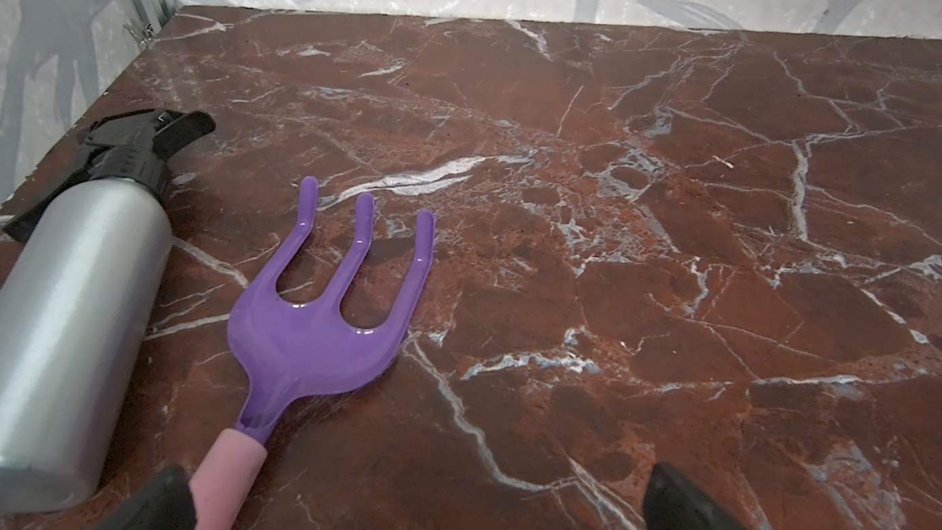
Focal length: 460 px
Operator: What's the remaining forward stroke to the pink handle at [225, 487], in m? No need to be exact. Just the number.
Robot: 0.03
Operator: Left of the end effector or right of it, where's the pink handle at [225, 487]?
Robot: left
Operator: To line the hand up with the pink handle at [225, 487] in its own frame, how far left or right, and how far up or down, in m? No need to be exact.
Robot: left: 0.06, then down: 0.04
